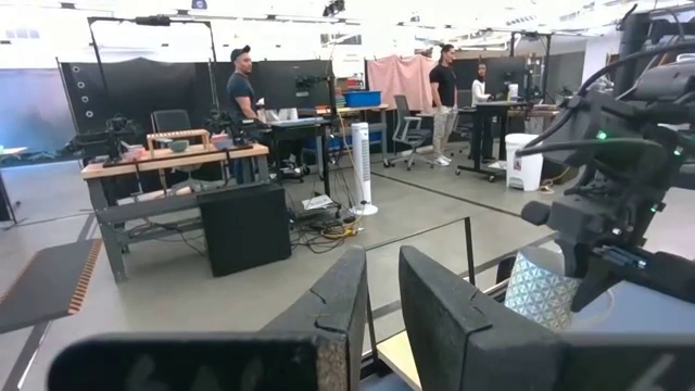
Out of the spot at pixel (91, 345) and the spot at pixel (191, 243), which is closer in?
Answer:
the spot at pixel (91, 345)
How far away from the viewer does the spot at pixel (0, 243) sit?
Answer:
342 centimetres
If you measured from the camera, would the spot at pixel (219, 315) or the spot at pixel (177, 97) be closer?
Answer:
the spot at pixel (219, 315)
